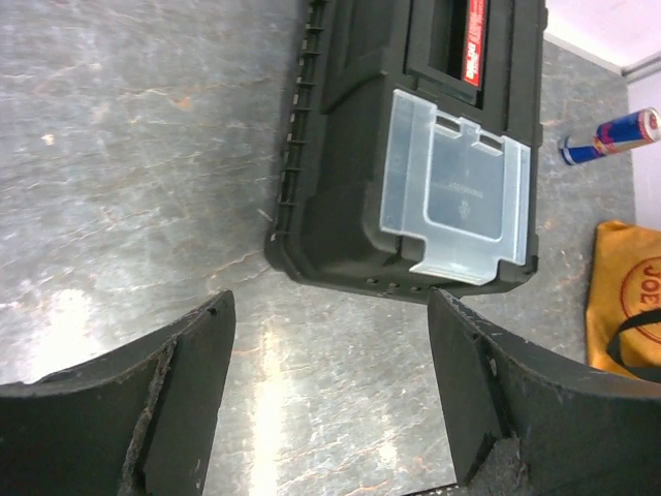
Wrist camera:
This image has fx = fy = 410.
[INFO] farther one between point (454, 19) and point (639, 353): point (639, 353)
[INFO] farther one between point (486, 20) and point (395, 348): point (395, 348)
